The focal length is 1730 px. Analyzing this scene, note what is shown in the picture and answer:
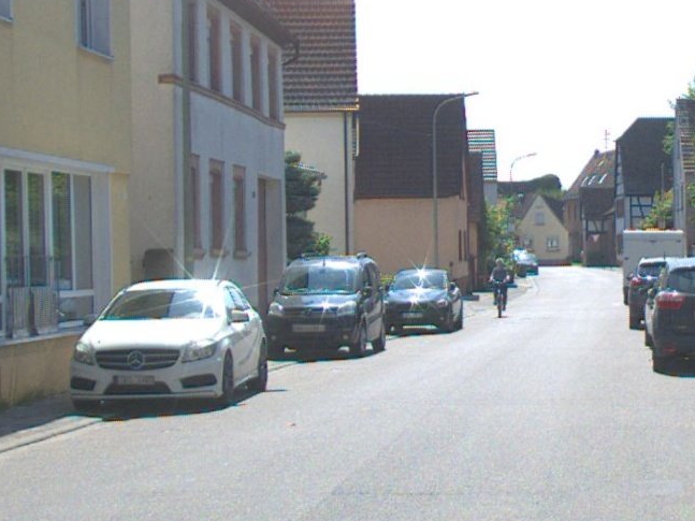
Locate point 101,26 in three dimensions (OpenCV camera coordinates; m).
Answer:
(-3.48, -3.21, 25.69)

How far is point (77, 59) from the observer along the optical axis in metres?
24.2

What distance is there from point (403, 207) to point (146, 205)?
4910 cm

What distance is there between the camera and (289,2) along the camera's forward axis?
63225 millimetres

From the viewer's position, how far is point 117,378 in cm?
2013

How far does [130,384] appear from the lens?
20.1 meters

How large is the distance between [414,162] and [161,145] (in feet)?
164

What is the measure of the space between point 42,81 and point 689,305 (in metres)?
9.32

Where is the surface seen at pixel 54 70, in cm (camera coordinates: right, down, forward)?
(-376, -235, 2327)

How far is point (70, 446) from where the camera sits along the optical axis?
16.8 meters

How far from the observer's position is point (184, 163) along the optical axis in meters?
29.9

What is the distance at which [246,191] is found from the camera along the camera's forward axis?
3570cm

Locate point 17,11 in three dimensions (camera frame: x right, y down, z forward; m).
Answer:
(-3.98, -2.91, 22.01)

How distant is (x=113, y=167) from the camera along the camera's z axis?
25.7 m

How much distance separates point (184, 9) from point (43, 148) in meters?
7.64

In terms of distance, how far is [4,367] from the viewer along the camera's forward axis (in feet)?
70.2
